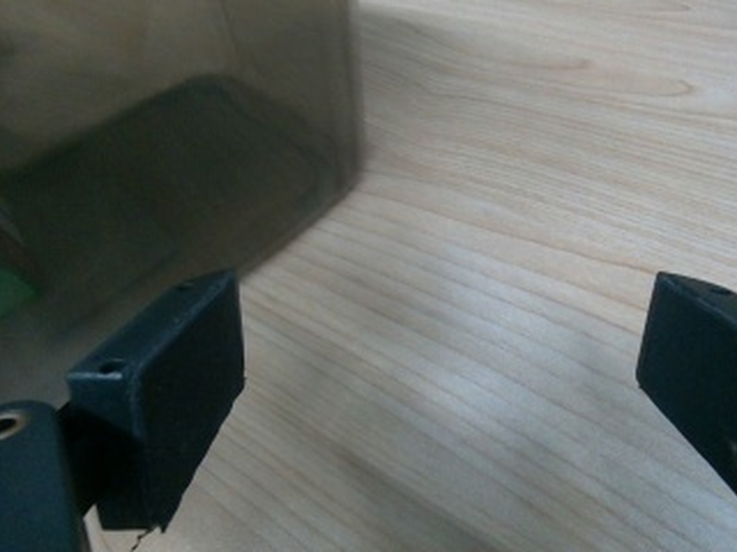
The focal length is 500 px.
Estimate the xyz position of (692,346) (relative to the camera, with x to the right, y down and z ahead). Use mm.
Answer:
(54, 12, 80)

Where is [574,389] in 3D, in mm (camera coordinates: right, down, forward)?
(53, 29, 127)

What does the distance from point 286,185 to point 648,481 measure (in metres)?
0.146

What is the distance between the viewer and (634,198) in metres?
0.161

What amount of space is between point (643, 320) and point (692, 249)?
3.2 cm

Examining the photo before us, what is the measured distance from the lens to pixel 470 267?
6.08 inches

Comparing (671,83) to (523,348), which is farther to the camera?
(671,83)

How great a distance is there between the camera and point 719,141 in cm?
17.2

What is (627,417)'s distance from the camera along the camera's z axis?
121mm

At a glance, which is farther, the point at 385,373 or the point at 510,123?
the point at 510,123

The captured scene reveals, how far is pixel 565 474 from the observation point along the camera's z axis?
4.54 inches

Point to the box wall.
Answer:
[134,127]

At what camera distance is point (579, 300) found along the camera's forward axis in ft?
0.466

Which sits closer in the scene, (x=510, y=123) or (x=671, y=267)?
(x=671, y=267)

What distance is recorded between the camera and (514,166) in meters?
0.178

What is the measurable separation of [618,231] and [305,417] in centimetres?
11.1

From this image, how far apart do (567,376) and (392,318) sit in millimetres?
51

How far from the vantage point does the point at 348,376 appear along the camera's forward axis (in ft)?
0.453
